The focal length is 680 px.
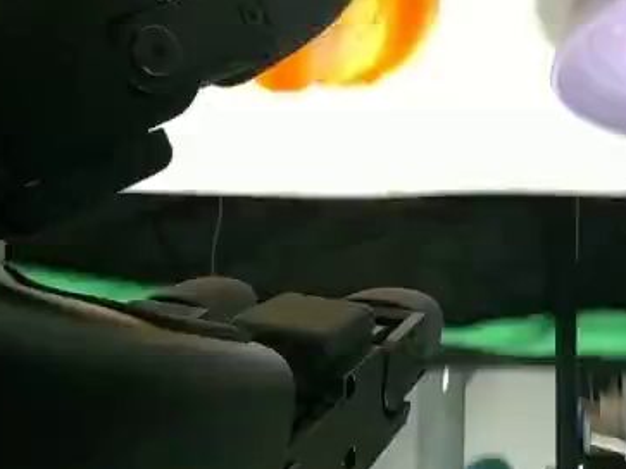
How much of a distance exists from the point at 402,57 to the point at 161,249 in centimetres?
68.9

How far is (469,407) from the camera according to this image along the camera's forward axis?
1637 millimetres

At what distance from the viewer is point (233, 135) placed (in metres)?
0.44

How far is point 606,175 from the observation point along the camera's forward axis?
0.47 metres

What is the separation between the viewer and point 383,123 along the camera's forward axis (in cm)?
39.2

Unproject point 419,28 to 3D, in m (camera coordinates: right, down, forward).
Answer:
(0.035, -0.068, 0.220)

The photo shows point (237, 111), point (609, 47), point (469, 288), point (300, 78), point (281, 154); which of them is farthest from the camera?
point (469, 288)

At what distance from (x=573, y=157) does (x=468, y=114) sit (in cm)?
11.1

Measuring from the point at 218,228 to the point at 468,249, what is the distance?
12.46 inches

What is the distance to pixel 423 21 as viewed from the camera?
22.0 cm

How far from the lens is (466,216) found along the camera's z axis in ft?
2.79

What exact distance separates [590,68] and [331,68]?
11.4cm

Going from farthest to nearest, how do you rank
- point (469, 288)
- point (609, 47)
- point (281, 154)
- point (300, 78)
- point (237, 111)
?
point (469, 288)
point (281, 154)
point (237, 111)
point (609, 47)
point (300, 78)

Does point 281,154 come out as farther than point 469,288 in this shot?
No

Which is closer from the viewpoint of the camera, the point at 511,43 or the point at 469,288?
the point at 511,43

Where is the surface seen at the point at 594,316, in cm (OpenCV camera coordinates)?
(34.2, 9.9, 83.0)

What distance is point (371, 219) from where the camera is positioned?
2.822 feet

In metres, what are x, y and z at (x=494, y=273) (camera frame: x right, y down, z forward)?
(0.224, 0.047, 0.843)

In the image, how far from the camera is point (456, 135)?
16.00 inches

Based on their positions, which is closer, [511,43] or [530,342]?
[511,43]

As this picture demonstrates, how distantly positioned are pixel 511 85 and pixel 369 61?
0.13 meters

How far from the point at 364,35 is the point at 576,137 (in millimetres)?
232

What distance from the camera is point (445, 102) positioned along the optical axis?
35.1 cm
